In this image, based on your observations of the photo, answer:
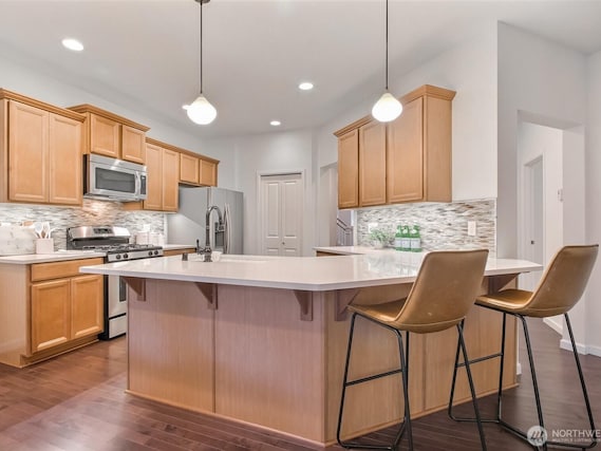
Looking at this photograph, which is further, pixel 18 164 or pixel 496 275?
pixel 18 164

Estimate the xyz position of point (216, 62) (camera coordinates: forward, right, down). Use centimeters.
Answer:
(334, -83, -158)

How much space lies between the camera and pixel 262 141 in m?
6.00

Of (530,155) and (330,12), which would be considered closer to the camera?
(330,12)

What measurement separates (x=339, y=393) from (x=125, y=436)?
1178mm

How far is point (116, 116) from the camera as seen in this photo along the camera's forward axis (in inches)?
150

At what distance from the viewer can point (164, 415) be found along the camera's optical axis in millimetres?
2047

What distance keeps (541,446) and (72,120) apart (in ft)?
14.4

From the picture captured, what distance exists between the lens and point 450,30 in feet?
9.43

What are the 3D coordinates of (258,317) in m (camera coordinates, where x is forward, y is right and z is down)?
(1.94, -0.24, 0.52)

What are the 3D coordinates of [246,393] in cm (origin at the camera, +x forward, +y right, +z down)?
(197, -31, 96)

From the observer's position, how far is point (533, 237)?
4.76 metres

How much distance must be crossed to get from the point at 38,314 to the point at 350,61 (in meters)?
3.58

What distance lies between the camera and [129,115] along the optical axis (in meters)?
4.55

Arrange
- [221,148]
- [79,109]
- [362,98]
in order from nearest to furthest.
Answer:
[79,109] < [362,98] < [221,148]

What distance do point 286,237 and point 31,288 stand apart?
12.1ft

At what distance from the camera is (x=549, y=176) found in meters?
4.07

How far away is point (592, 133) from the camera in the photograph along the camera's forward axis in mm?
3257

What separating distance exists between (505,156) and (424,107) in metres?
0.77

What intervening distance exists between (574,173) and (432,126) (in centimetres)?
146

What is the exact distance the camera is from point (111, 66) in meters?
3.33

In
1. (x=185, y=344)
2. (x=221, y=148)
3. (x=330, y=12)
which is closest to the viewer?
(x=185, y=344)

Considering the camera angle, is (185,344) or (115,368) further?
(115,368)
